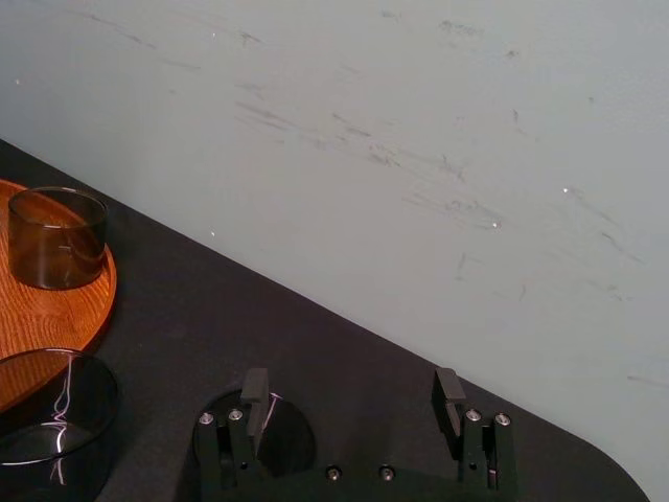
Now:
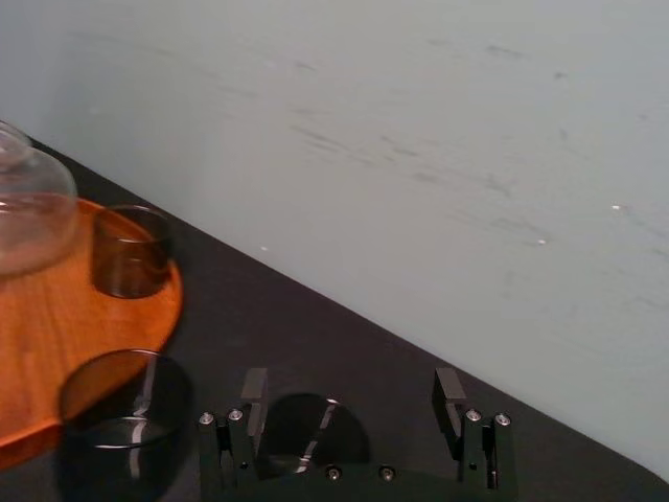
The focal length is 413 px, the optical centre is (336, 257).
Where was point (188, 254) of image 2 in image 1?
[128, 240]
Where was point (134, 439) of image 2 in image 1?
[56, 447]
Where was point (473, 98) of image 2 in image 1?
[426, 77]
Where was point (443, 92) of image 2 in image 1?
[396, 69]
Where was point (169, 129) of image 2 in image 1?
[104, 103]
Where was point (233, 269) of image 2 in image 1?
[178, 256]
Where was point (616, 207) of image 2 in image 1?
[565, 190]
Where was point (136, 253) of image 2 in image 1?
[65, 240]
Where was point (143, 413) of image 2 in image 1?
[63, 417]
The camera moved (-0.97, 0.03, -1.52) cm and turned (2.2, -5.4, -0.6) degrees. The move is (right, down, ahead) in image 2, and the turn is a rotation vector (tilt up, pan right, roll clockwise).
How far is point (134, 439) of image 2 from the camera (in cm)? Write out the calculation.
In image 1: (56, 447)
Lens distortion: small
Corrected for the turn = (56, 447) rotated by (-2.2, 5.4, 0.6) degrees = (103, 452)
Shift in x = 103 - 134 = -31 px
Pixels from centre = 103 - 336 = -233 px
Depth = (focal length · move right - pixels from centre · move ahead) / shift = (413 · (-0.97) - (-233) · (-1.52)) / (-31) = (-400.61 - 354.16) / (-31) = -754.77 / (-31) = 24.3 cm
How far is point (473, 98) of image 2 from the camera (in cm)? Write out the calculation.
In image 1: (426, 77)
Lens distortion: small
Corrected for the turn = (426, 77) rotated by (-2.2, 5.4, 0.6) degrees = (468, 92)
Shift in y = 92 - 98 = -6 px, too small to triangulate
Estimated depth ≈ 36.1 cm
